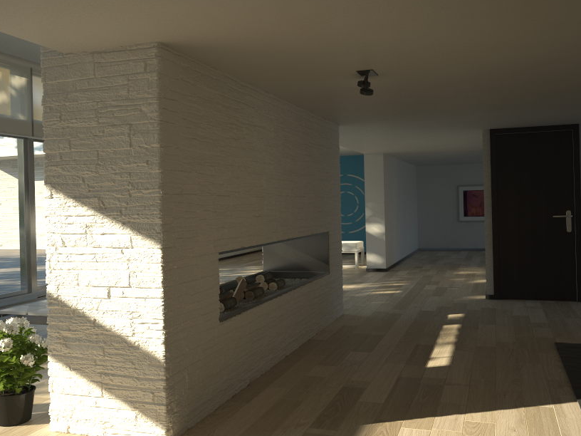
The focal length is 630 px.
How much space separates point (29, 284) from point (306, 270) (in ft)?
12.8

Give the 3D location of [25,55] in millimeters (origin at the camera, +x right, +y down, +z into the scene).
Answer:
(-3232, -1988, 7545)

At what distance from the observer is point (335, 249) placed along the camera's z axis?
6.31 meters

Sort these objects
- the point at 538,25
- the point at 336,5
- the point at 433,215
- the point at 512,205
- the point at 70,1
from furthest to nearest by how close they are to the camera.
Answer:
1. the point at 433,215
2. the point at 512,205
3. the point at 538,25
4. the point at 336,5
5. the point at 70,1

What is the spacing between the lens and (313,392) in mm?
3881

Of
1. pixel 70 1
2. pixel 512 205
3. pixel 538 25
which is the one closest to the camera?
pixel 70 1

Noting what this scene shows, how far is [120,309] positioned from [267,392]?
1223 mm

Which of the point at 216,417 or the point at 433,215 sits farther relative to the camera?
the point at 433,215

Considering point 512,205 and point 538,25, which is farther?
point 512,205

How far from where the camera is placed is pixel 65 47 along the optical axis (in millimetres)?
3053

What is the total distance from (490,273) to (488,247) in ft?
0.97

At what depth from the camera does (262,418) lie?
11.2 ft

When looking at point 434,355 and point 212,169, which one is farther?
point 434,355

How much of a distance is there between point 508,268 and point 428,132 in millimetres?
1803

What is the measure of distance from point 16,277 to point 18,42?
284 centimetres

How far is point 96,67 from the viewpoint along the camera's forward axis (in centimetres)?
312

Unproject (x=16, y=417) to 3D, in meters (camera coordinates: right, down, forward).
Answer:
(-1.47, 1.07, 3.35)

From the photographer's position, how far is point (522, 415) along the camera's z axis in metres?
3.43

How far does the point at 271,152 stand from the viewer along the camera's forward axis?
15.0 ft

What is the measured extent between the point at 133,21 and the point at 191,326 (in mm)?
1572

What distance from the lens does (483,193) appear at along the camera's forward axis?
14.3 metres

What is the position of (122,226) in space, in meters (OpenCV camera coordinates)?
(-0.84, 0.04, 3.10)

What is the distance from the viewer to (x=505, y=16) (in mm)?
2801
